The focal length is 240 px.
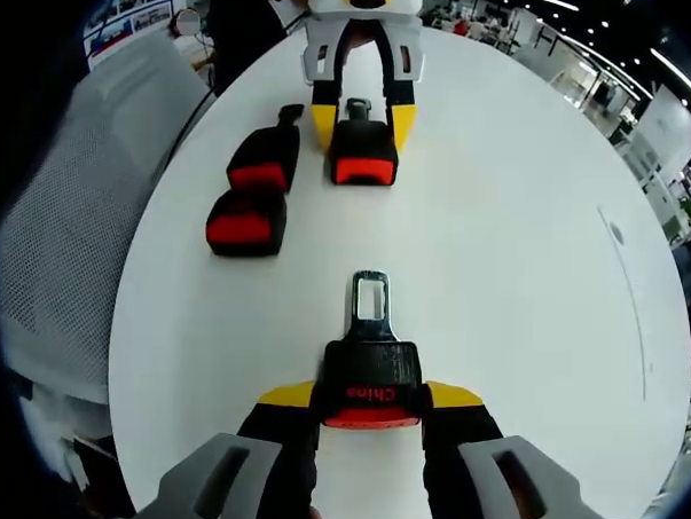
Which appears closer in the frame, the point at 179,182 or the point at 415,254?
the point at 415,254

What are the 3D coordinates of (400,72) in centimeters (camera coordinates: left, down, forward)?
(-4.3, -16.0, 15.9)

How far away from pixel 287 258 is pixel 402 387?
11.2cm

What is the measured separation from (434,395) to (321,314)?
0.09m

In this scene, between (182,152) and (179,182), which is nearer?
(179,182)

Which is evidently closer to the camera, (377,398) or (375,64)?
(377,398)

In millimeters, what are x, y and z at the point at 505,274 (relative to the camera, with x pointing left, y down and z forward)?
(-127, 11, 163)

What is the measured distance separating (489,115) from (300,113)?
0.29 meters

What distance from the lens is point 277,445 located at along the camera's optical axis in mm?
56

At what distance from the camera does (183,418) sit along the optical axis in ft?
0.37

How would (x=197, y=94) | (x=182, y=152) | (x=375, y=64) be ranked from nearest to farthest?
(x=182, y=152) → (x=197, y=94) → (x=375, y=64)

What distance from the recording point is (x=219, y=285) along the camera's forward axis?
0.16 metres

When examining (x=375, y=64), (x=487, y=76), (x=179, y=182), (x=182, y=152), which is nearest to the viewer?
(x=179, y=182)

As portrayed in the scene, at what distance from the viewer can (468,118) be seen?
271mm

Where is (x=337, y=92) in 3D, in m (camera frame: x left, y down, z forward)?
(0.009, -0.141, 0.170)

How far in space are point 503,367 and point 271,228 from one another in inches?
7.18

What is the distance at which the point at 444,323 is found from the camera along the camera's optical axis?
0.481 feet

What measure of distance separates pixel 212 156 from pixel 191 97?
0.608ft

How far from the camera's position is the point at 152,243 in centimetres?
17.3

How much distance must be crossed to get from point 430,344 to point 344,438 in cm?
8.0

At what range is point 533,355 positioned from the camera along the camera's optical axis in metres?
0.13

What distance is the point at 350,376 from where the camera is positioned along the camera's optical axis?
0.11 meters

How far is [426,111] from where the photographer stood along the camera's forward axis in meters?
0.27
